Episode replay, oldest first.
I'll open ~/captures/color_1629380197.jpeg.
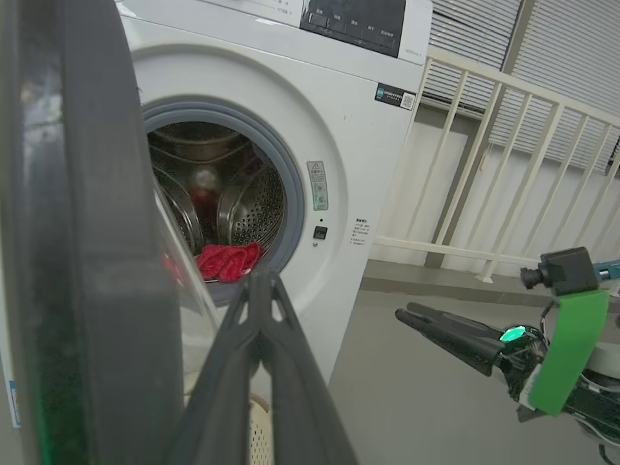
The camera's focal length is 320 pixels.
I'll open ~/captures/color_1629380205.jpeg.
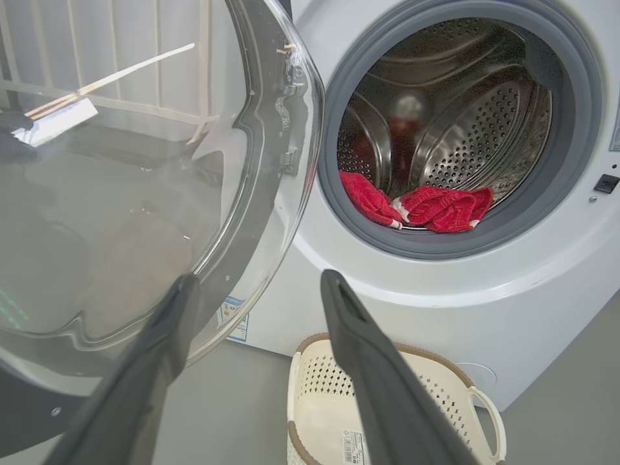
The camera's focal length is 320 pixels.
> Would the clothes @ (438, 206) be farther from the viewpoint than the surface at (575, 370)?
nope
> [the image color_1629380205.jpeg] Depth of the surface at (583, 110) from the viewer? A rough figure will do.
about 1 foot
